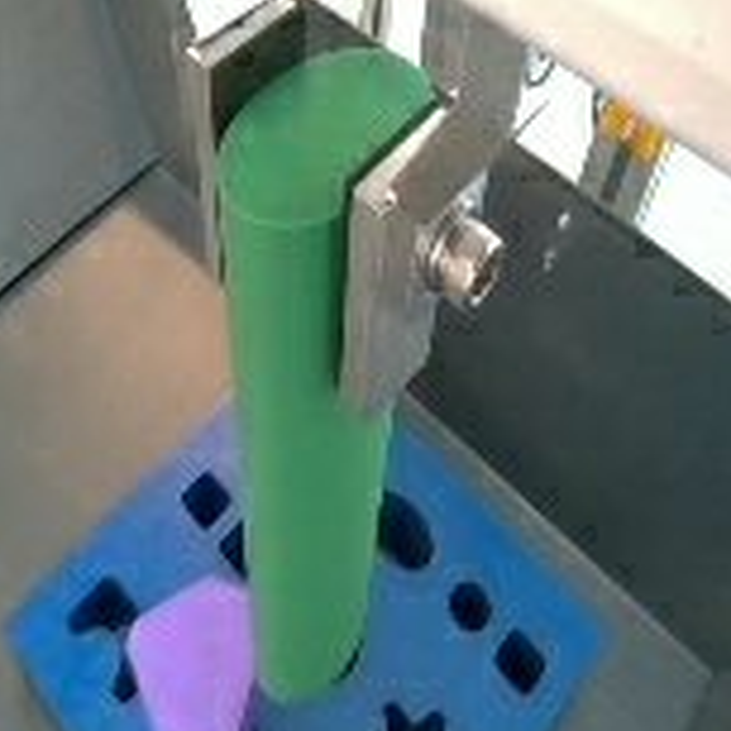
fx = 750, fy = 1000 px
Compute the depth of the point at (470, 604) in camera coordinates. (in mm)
424 mm
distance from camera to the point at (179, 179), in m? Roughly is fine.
0.61 m
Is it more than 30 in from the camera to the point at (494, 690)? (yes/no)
No
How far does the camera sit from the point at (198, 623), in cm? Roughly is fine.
28 cm
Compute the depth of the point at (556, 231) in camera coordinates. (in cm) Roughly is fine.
44 cm
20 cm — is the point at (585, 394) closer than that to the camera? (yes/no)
No
